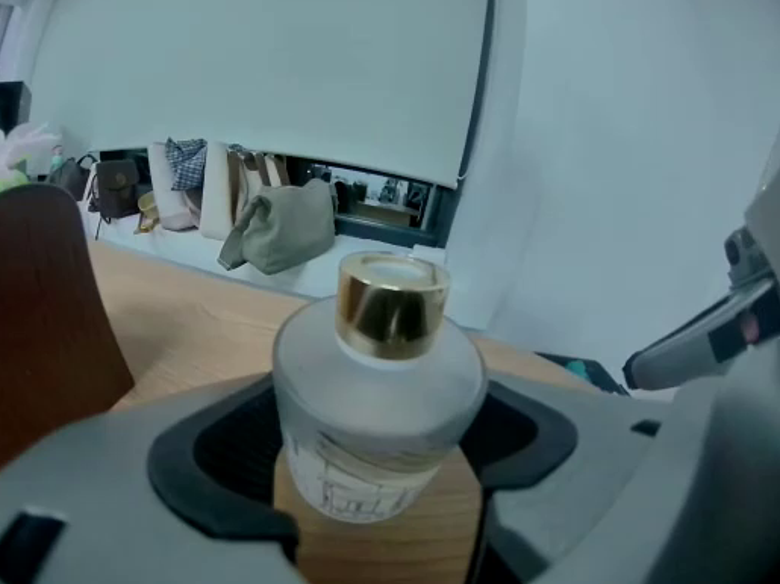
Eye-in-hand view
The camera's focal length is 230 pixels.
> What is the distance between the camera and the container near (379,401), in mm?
73 mm.
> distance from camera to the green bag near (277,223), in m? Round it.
0.41 m.
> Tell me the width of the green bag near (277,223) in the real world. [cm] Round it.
17 cm.
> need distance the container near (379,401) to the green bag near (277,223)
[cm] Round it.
41 cm.
